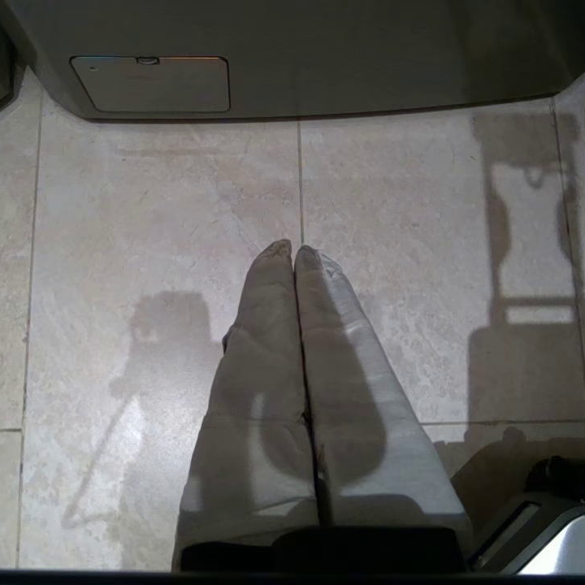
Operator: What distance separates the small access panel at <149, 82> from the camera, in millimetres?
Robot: 578 millimetres
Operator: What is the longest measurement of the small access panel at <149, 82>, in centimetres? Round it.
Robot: 16 centimetres
